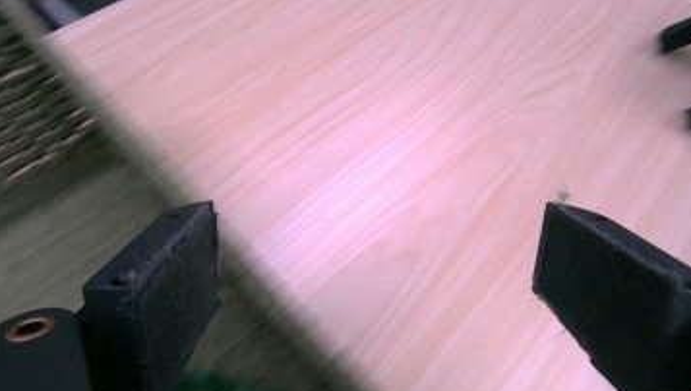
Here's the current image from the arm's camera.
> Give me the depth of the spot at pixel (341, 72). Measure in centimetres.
35.8 centimetres
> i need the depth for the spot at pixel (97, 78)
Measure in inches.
13.4 inches
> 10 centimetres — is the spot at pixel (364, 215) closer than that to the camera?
no
